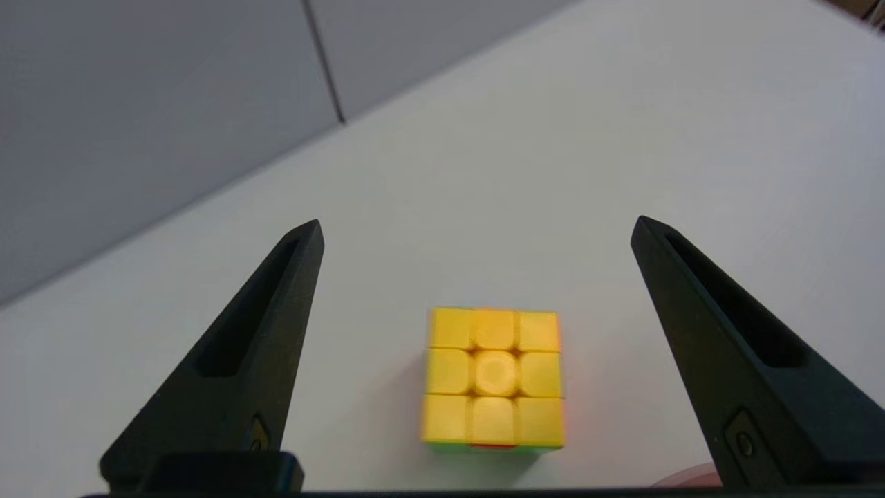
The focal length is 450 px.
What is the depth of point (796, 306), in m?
0.254
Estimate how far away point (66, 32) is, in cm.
18.7
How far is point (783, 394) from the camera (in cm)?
6.8
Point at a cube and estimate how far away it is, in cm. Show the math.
Position in the image: (493, 391)
Edge pixels: (492, 450), (496, 309)
Span in pixels = sqrt((496 - 492)**2 + (450 - 309)**2) = 141 px
Physical span ~ 5.6 cm
Distance from the camera = focal length * physical span / span in pixels = 450 * 5.6 / 141 = 17.9 cm
